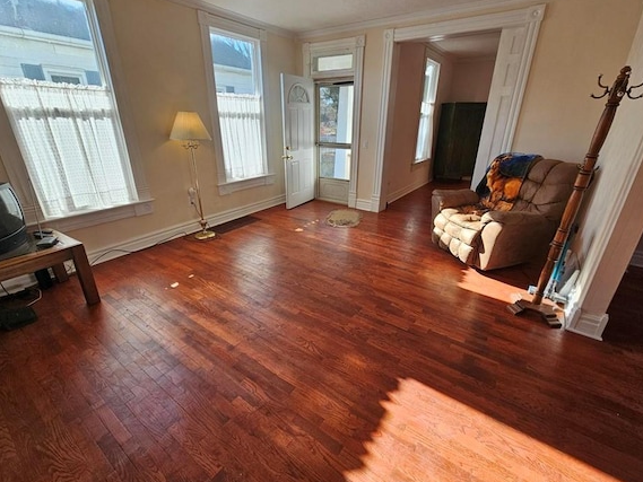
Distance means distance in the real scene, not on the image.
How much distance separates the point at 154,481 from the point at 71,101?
2953 millimetres

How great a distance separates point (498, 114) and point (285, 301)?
10.5ft

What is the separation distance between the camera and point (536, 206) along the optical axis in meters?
2.79

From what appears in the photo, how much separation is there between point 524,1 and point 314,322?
379 cm

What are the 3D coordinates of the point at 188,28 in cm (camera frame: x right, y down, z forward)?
(-145, -232, 311)

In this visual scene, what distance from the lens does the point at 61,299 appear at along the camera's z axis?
232 centimetres

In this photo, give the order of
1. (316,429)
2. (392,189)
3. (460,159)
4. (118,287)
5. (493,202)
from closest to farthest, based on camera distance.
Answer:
(316,429) → (118,287) → (493,202) → (392,189) → (460,159)

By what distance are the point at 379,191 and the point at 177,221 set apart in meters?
2.85

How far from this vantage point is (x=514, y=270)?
2.79 m

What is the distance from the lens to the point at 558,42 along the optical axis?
2.84 m

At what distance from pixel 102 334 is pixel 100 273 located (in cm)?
102

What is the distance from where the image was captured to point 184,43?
10.2 feet

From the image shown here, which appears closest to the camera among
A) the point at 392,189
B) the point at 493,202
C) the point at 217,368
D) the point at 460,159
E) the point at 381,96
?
the point at 217,368

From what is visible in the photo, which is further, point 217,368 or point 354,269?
point 354,269

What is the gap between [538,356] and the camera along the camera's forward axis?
5.89ft

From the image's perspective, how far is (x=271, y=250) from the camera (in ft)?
10.6

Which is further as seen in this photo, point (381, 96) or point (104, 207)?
point (381, 96)

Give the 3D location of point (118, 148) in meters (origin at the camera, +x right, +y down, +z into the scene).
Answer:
(-2.02, -0.93, 2.86)

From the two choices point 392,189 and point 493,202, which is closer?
point 493,202

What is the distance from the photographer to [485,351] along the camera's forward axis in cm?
183

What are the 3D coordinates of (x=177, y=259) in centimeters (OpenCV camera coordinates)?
(-149, 19, 302)

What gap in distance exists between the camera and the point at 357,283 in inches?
102

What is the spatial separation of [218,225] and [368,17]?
10.9ft
